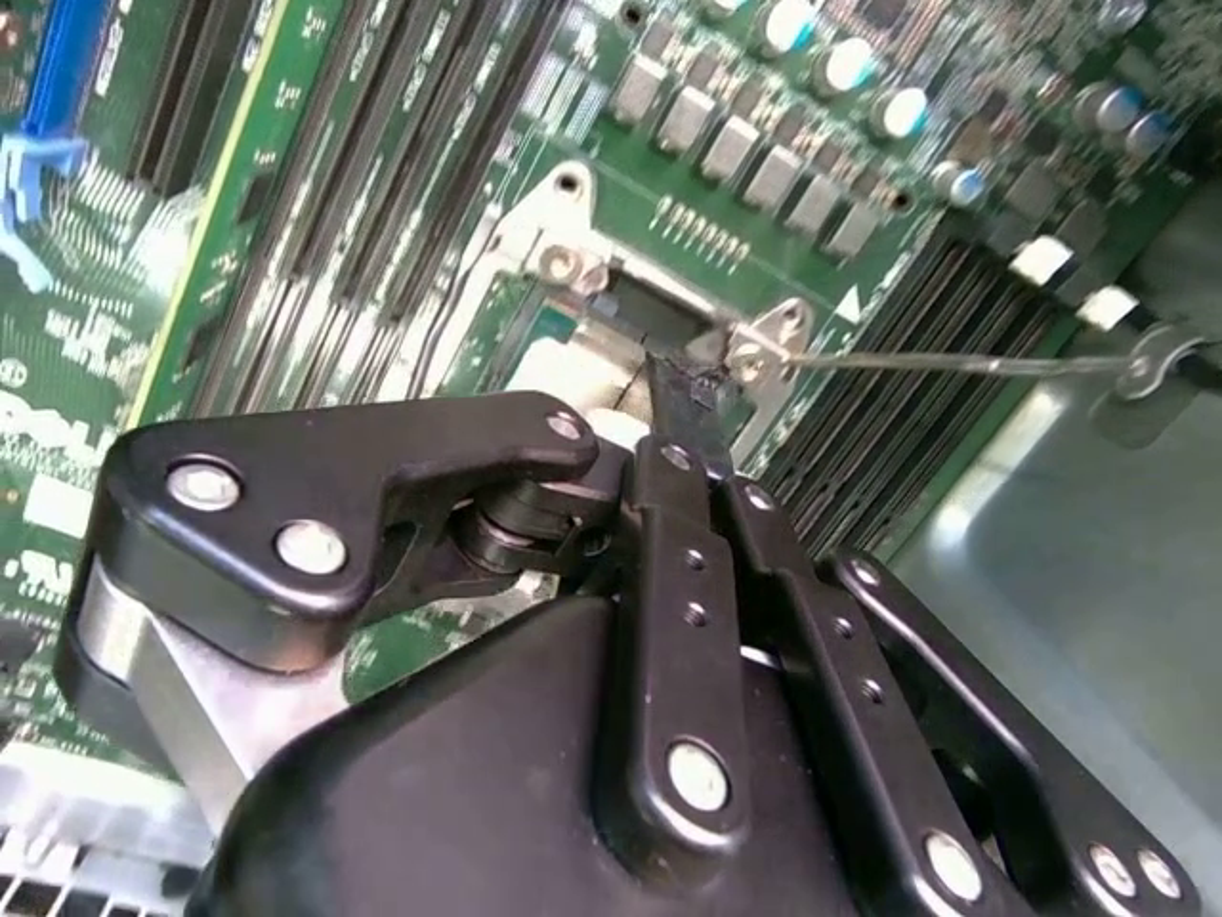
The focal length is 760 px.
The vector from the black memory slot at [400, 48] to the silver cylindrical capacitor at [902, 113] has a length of 93 mm.
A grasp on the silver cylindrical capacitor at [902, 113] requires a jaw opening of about 10 mm.
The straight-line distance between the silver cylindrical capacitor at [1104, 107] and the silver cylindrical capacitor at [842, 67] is 55 mm.
